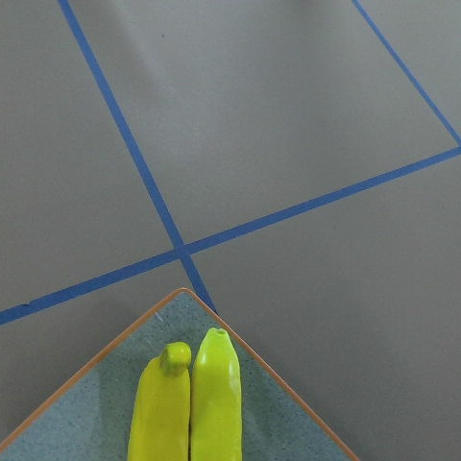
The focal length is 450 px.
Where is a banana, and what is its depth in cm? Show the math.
Position in the image: (161, 408)
Edge pixels: (136, 400), (190, 402)
Size in pixels = √((190 - 136)² + (402 - 400)²) = 54 px
Real size ≈ 3.4 cm
Depth = focal length · real size / size in pixels = 450 · 3.4 / 54 = 28.3 cm
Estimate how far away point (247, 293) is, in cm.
40.3
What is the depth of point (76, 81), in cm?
44.6
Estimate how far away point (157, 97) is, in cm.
46.6
